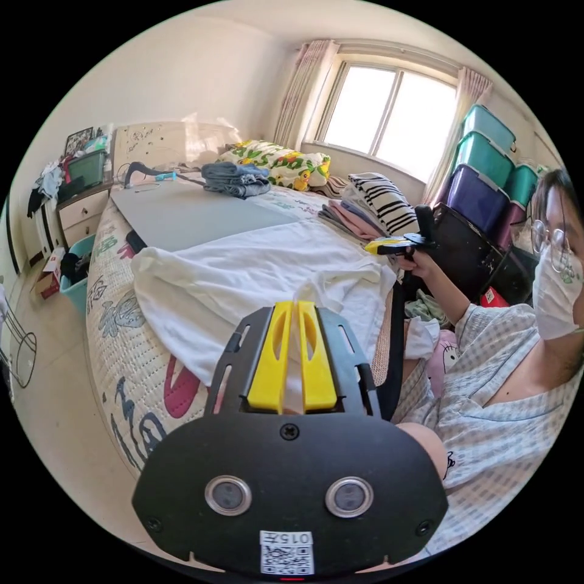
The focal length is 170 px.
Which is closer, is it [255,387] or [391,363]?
[255,387]

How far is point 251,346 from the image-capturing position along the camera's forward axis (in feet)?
0.28

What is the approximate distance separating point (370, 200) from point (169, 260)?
0.76 metres

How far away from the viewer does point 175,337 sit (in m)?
0.17

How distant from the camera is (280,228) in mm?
482

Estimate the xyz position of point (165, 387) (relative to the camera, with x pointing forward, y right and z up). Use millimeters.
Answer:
(137, -137, -96)

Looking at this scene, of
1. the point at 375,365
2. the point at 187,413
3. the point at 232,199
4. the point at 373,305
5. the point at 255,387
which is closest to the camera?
the point at 255,387

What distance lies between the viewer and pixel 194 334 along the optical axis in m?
0.18

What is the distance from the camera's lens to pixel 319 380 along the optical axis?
0.07m

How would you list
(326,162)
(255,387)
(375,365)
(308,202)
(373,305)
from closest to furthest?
(255,387)
(375,365)
(373,305)
(308,202)
(326,162)

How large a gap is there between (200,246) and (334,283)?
0.955ft

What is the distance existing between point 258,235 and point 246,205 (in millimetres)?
276

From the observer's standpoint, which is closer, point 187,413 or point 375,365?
point 187,413

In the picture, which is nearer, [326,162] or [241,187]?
[241,187]

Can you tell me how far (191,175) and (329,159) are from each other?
1291 mm

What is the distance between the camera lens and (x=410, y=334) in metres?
0.56

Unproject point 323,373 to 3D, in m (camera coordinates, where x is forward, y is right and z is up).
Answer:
(0.071, 0.013, -0.034)

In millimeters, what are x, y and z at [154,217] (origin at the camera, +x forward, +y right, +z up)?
(372, -410, 237)

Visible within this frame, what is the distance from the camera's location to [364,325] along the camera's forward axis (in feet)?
0.95

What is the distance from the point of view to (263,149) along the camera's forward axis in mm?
1269

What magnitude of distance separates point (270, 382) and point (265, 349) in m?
0.02

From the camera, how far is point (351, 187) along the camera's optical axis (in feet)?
2.15

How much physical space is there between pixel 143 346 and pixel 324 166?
1.80m
